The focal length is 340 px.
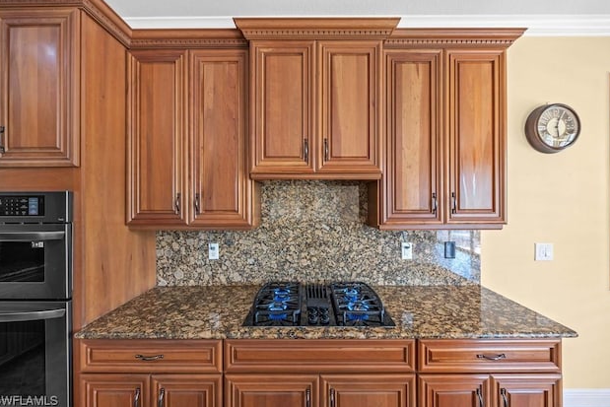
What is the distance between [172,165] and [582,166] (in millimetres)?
2757

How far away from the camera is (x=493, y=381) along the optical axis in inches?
61.0

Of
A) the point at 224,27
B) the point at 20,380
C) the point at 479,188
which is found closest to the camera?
the point at 20,380

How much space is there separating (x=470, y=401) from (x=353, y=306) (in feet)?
2.18

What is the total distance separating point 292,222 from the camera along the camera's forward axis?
2.31 meters

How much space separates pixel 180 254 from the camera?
232cm

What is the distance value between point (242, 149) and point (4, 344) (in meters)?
1.45

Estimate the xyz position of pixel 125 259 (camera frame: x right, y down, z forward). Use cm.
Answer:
(-104, 33, 196)

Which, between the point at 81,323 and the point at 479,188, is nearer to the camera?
the point at 81,323

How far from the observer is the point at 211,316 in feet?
5.67

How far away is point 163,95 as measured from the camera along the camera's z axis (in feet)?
6.51

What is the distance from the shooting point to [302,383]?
1543mm

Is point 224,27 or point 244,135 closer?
point 244,135

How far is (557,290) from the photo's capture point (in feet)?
7.76

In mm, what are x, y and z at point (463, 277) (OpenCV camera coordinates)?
(1098, 511, 2322)

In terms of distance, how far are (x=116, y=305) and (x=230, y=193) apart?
873 mm

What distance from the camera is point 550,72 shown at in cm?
236

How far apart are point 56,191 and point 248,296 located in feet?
3.74

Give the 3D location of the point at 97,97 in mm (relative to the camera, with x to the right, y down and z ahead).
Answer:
(-1055, -540, 1702)

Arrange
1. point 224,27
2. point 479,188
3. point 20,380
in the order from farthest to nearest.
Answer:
1. point 224,27
2. point 479,188
3. point 20,380

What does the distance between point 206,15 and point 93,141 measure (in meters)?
1.24

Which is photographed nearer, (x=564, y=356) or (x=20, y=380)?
(x=20, y=380)

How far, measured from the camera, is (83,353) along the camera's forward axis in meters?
1.56
